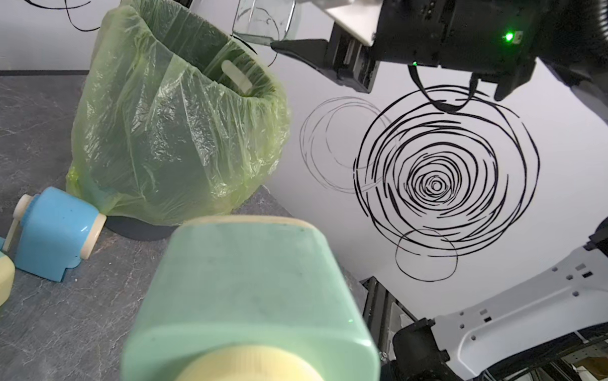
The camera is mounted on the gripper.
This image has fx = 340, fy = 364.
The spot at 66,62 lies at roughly 24in from the camera.
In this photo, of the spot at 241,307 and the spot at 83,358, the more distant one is the spot at 83,358.
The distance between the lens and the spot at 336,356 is 3in.
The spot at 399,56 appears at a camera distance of 12in.
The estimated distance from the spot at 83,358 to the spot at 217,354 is 13in.
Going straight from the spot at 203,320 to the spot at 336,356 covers 1in.
